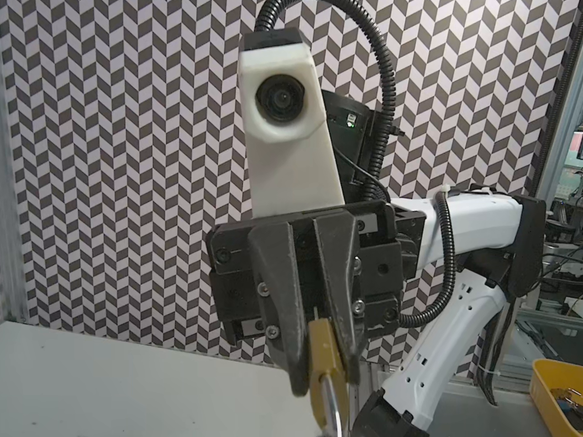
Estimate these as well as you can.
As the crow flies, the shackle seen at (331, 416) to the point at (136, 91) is 0.738m.
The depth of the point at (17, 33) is 0.735m.
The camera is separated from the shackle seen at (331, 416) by 0.099m.
